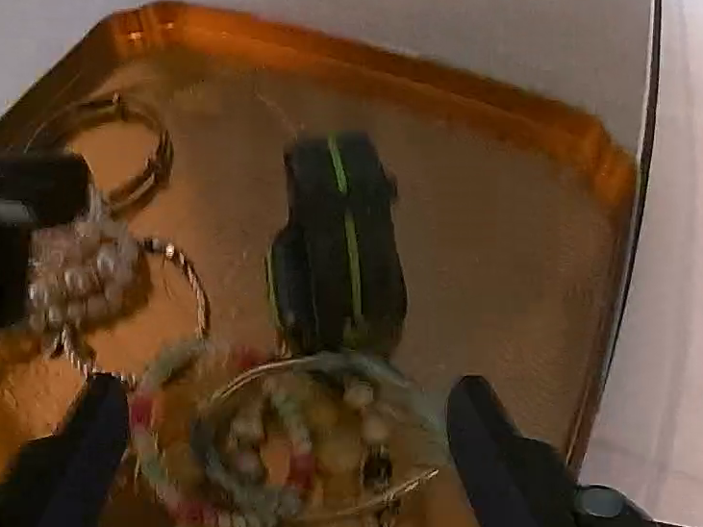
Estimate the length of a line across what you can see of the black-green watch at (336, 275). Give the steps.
True size ≈ 5.8 cm
Edges: (322, 135), (344, 351)
Size in pixels = √((344 - 322)² + (351 - 135)²) = 217 px
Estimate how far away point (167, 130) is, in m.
0.245
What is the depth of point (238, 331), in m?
0.186
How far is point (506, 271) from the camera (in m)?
0.190
